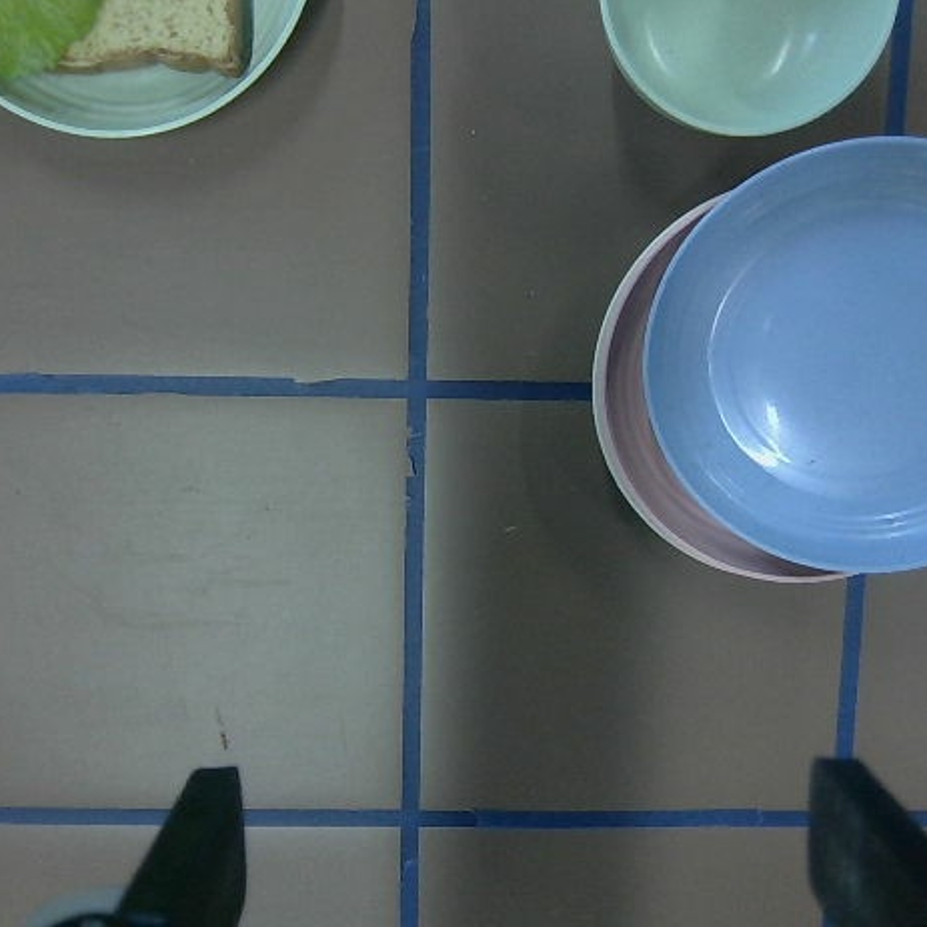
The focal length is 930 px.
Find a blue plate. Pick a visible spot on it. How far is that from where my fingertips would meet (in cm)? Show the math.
Where the fingertips would meet: at (519, 783), depth ≈ 16.0 cm
Blue plate: at (867, 321), depth ≈ 43.7 cm
Ahead = object depth - fingertip depth = 43.7 - 16.0 = 27.7 cm
Right of the fingertips ≈ 18.5 cm
Down from the fingertips ≈ -11.8 cm
Straight-line distance = √(ahead² + right² + down²) = √(27.7² + 18.5² + (-11.8)²) = 35.3 cm
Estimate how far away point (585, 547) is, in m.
0.505
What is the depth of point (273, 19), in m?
0.451
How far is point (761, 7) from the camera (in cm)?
46.1
